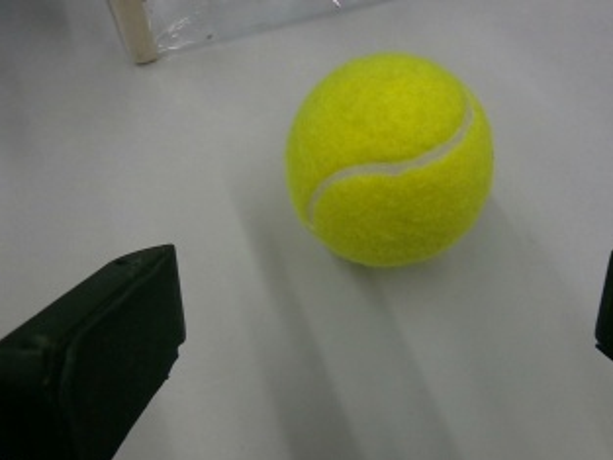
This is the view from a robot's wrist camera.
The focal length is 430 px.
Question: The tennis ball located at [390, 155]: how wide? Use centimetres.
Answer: The tennis ball located at [390, 155] is approximately 6 centimetres in width.

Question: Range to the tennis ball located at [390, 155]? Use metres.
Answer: Measured from the camera, the tennis ball located at [390, 155] is 0.11 metres away.

